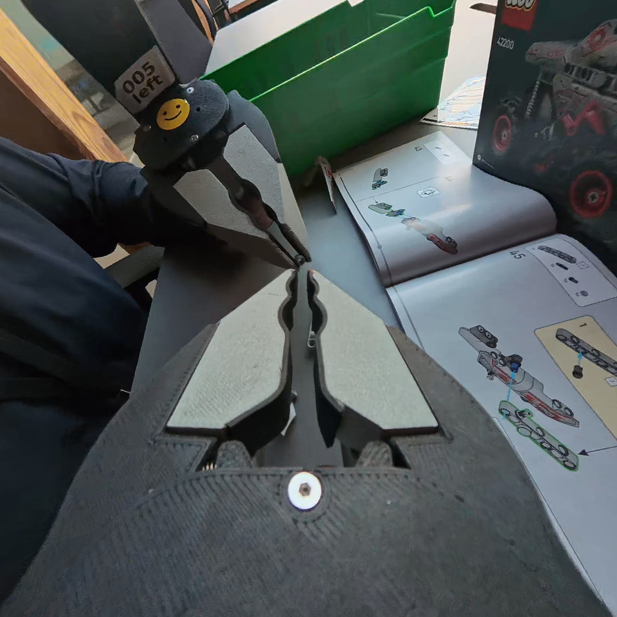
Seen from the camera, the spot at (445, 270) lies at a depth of 8.5 inches.
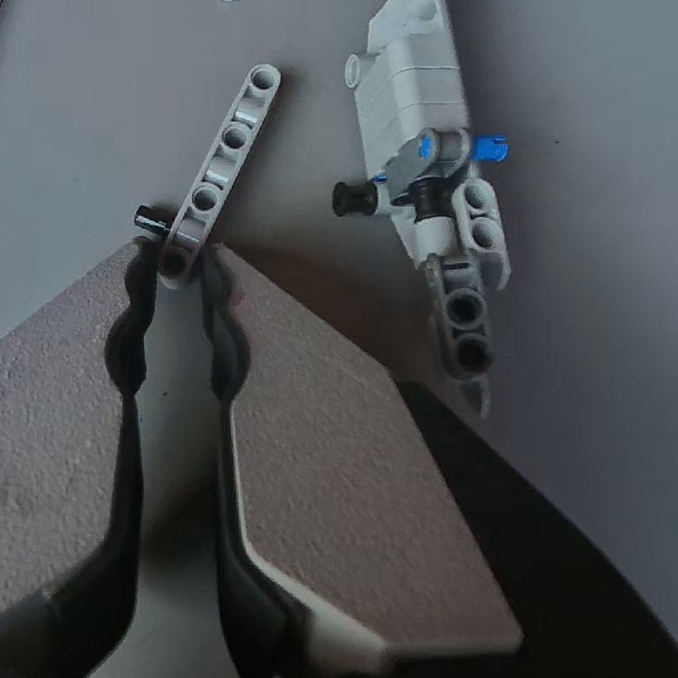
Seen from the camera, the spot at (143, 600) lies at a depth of 5.3 inches.
